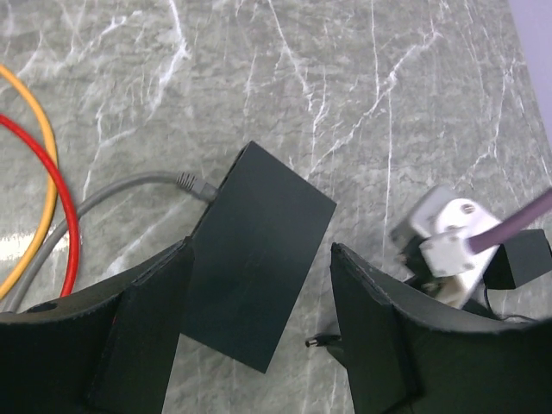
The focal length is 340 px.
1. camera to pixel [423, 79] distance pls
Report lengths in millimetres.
453
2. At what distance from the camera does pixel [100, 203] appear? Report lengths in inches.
9.7
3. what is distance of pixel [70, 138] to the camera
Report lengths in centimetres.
24.4
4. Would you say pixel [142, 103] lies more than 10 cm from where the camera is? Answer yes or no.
yes
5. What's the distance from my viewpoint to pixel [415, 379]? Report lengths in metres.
0.062
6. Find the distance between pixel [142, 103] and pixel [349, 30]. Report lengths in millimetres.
268
